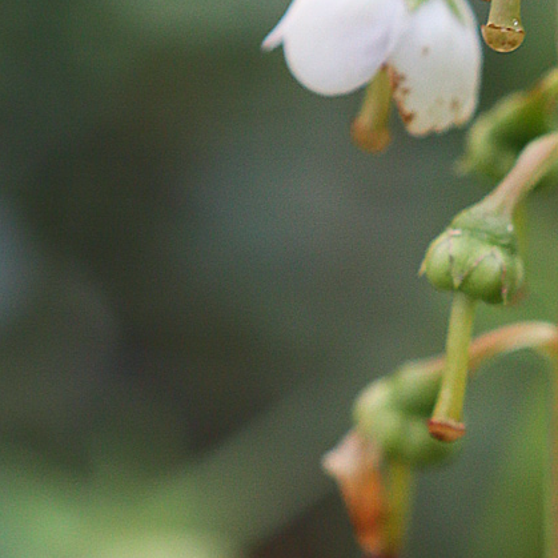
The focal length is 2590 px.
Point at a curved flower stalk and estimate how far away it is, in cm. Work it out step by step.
Pixel: (482, 269)
Edges: (430, 433), (534, 139)
Span in the image = √((534 − 430)² + (433 − 139)²) = 312 px
Actual span ≈ 1.3 cm
Distance from the camera = focal length × actual span / span in the image = 2590 × 1.3 / 312 = 10.8 cm
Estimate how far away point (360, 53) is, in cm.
11.3
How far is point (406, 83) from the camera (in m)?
0.115
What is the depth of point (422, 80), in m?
0.115
